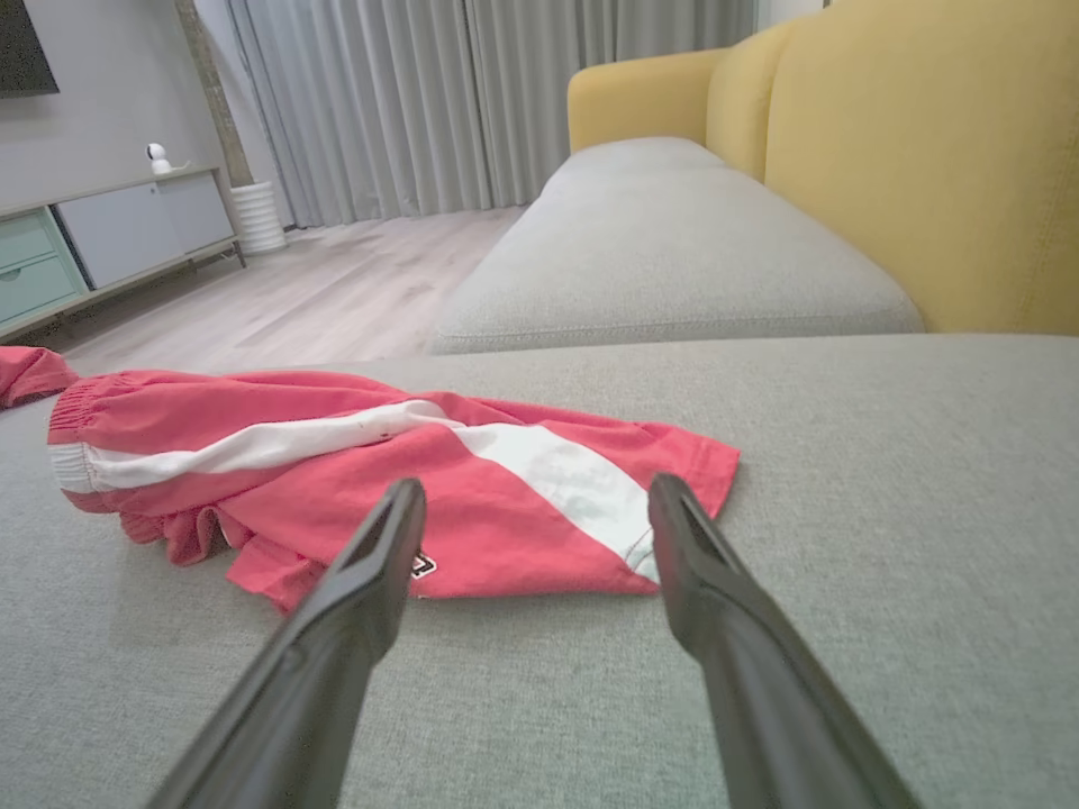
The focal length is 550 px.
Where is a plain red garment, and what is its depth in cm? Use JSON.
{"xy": [255, 458], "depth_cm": 22.4}
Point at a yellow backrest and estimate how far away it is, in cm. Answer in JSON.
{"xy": [1009, 133], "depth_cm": 46.3}
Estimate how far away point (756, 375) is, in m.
0.354
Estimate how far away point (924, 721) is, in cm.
16.1
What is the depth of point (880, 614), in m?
0.192
